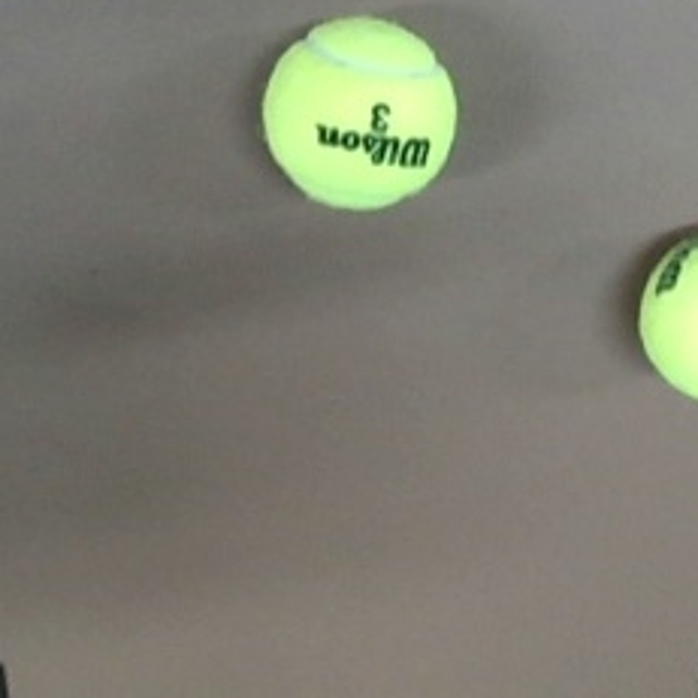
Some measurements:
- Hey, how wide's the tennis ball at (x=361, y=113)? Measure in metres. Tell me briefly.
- In reality, the tennis ball at (x=361, y=113) is 0.066 meters wide.
